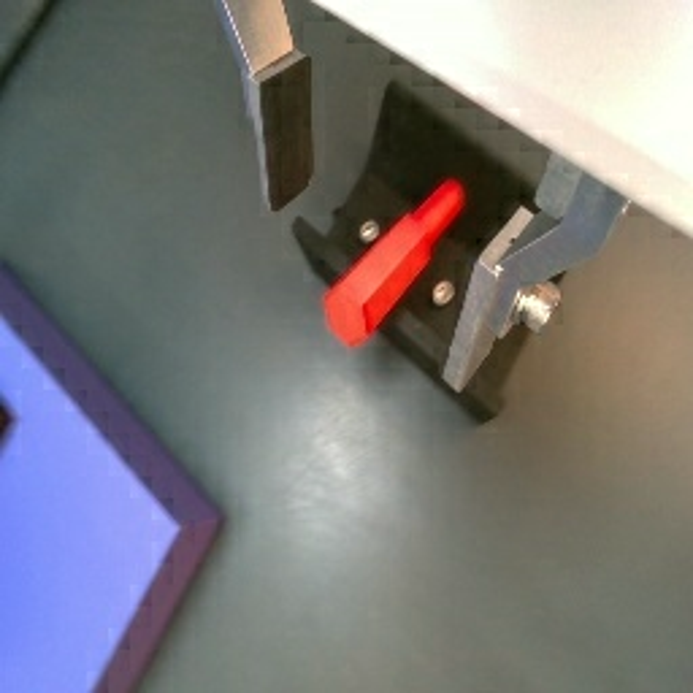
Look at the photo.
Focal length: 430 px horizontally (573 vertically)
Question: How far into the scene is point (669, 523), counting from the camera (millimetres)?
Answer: Approximately 210mm

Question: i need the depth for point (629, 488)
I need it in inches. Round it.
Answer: Approximately 8in

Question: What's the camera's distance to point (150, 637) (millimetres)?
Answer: Approximately 224mm

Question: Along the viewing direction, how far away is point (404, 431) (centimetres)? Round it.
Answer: Approximately 24cm

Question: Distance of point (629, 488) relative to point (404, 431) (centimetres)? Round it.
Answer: Approximately 12cm

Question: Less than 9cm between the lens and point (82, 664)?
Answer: No

